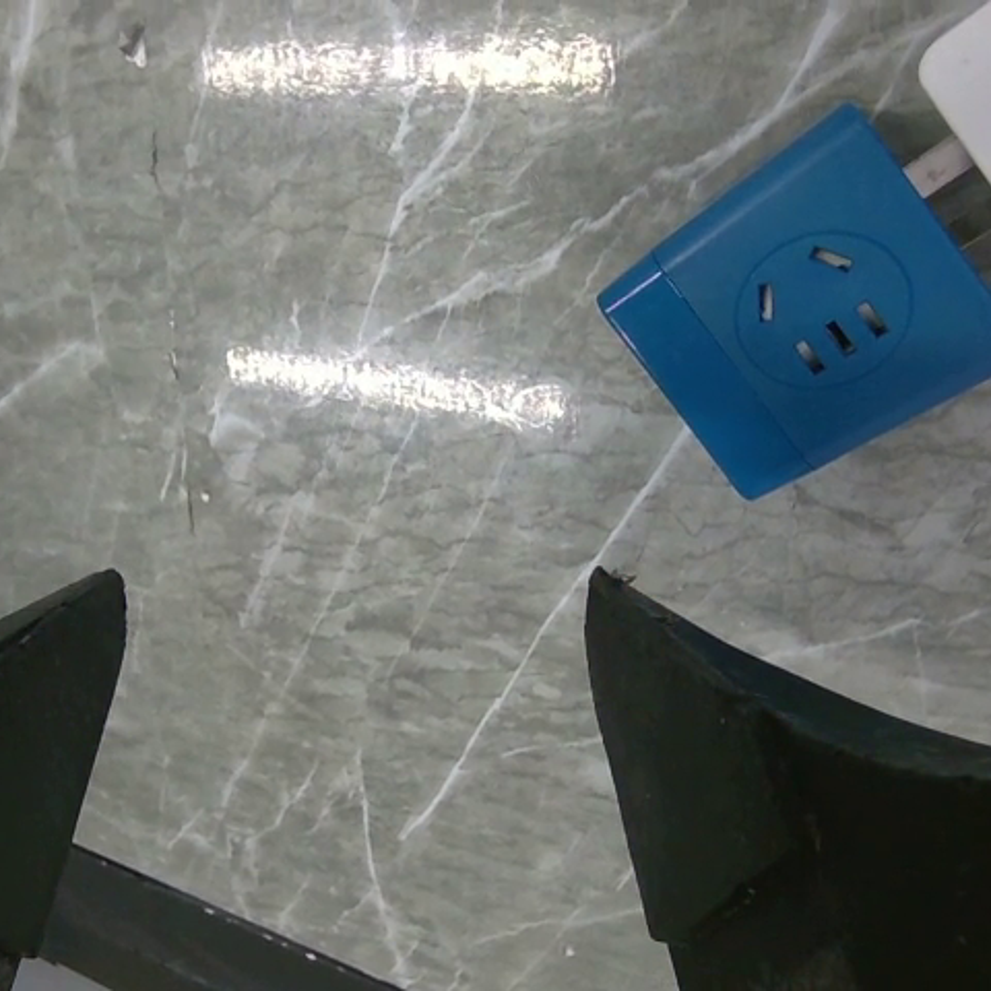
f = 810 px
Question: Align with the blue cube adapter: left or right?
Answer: right

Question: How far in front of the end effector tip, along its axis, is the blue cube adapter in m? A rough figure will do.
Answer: 0.05 meters

